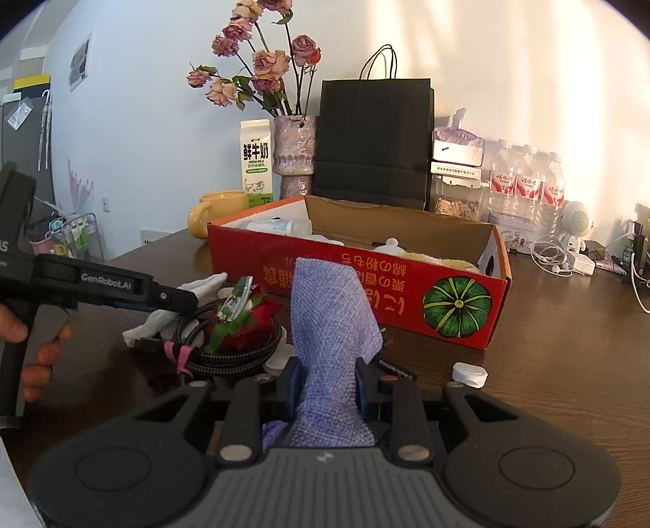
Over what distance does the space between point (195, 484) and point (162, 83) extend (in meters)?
1.354

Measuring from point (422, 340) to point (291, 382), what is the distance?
189 millimetres

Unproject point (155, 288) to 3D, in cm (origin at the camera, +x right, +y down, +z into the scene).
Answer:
(-11.4, -0.3, 18.1)

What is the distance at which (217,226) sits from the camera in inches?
13.11

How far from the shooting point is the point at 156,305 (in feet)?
0.602

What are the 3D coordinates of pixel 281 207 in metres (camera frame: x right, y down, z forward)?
(-0.071, -0.135, 0.464)

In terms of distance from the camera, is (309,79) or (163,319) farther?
(309,79)

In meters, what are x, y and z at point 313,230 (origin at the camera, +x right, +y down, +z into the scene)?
(-0.023, -0.112, 0.539)

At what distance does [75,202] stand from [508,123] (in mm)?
2397

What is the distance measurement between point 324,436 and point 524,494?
68mm

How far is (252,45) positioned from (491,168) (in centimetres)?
75.1

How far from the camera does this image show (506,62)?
1.478ft

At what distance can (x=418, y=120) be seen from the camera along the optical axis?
516mm

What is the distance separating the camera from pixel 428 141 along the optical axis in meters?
0.525

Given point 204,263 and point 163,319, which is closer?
point 163,319

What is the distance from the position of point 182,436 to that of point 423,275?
22.1 cm

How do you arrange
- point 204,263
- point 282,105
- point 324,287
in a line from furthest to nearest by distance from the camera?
point 282,105 > point 204,263 > point 324,287

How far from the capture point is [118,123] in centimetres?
104.6

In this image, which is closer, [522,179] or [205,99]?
[522,179]

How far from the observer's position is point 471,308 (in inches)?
9.17

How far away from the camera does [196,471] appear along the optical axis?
0.046 meters

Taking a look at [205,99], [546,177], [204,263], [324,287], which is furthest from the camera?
[205,99]

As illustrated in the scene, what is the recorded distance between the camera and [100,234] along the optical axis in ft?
4.750
